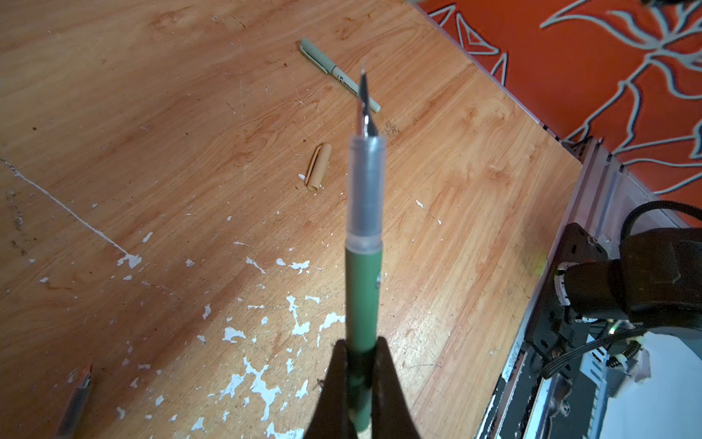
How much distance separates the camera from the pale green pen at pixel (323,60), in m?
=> Approximately 0.338 m.
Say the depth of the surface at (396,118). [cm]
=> Approximately 35.2 cm.
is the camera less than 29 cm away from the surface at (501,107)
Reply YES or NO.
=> NO.
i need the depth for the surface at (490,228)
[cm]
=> Approximately 33.4 cm.
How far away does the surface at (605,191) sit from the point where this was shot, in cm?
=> Approximately 42.9 cm.
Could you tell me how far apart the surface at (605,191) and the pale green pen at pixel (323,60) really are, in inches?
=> Approximately 20.2 in.
